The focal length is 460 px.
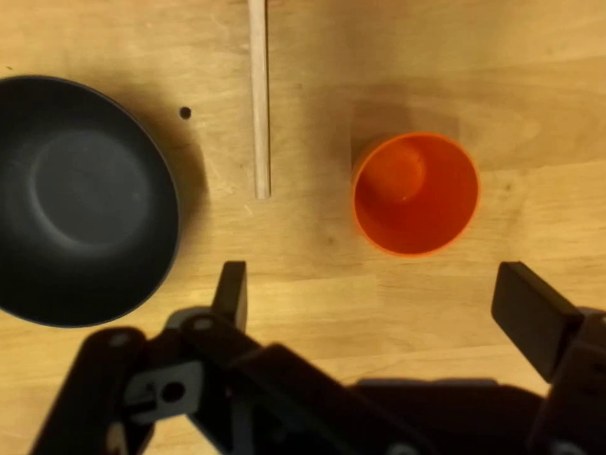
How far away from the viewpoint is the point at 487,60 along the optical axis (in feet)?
1.094

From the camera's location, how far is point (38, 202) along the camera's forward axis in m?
0.360

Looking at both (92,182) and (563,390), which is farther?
(92,182)

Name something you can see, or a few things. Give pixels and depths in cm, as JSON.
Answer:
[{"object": "orange cup", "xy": [418, 196], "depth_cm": 34.9}, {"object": "black bowl", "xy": [51, 203], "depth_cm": 36.1}]

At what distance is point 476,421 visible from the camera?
0.087 metres

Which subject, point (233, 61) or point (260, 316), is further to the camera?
point (260, 316)

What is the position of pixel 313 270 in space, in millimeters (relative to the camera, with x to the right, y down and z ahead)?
(8, 35, 380)

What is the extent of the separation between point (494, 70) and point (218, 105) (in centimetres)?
20.0

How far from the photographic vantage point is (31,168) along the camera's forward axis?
0.351 metres

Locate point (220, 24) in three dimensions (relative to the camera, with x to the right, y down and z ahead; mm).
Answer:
(-58, -143, 325)

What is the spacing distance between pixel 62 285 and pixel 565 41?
41.1cm

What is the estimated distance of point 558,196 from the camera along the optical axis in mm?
362

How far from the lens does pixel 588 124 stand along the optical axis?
34.7 centimetres

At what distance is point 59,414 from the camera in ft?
0.273

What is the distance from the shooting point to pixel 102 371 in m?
0.094

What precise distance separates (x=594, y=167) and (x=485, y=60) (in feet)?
0.385

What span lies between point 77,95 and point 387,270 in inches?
10.24

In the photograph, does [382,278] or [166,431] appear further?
[166,431]
